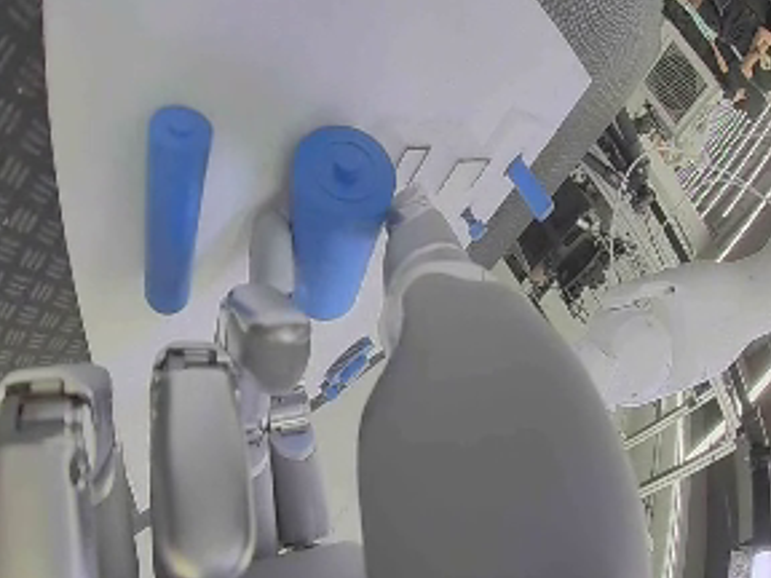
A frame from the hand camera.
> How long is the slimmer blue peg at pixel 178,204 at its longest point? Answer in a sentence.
The real-world length of the slimmer blue peg at pixel 178,204 comes to approximately 4.7cm.
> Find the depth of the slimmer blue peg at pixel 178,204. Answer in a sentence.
Looking through the camera, the slimmer blue peg at pixel 178,204 is about 7.4cm away.
